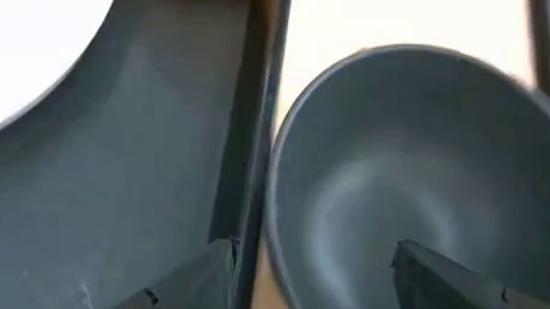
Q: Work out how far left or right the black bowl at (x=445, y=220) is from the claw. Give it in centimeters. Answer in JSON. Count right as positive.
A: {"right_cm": 7.3}
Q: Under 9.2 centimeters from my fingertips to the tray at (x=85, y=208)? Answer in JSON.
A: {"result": false}
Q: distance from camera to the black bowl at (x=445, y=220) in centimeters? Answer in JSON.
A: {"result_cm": 20.2}
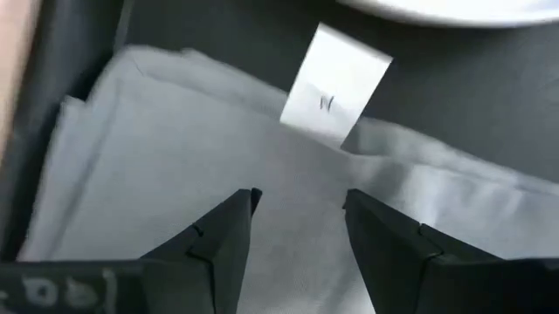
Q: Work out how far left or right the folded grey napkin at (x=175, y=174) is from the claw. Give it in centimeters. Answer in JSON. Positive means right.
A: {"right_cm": -5.7}
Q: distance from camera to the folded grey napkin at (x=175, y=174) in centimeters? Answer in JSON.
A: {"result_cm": 13.1}
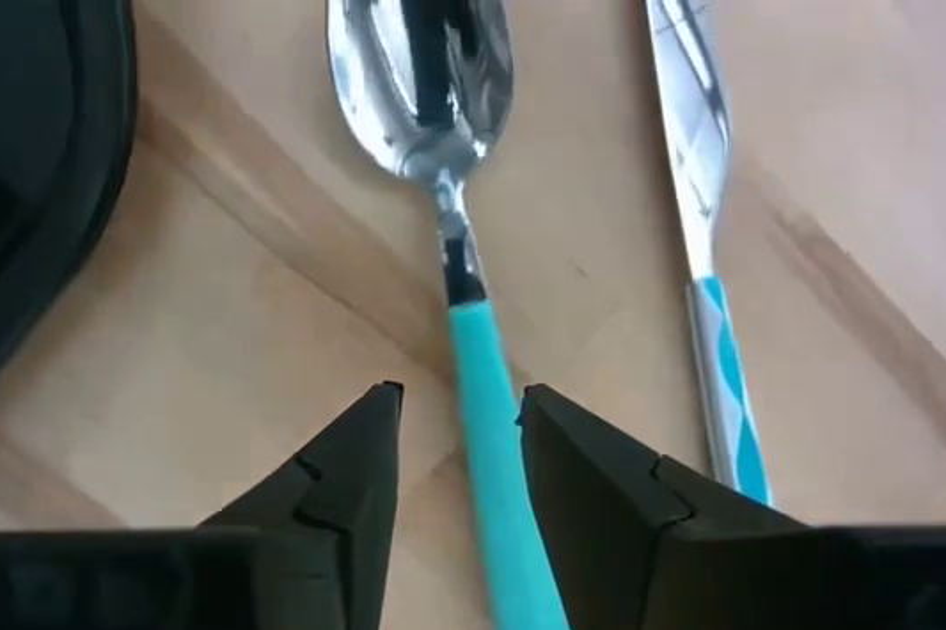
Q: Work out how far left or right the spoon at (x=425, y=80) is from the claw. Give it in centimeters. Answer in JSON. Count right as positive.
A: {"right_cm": -0.8}
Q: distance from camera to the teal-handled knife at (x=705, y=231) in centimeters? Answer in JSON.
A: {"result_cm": 13.5}
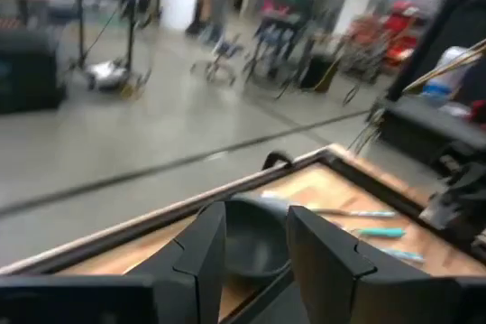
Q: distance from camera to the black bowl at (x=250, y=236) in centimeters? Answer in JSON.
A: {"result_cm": 46.3}
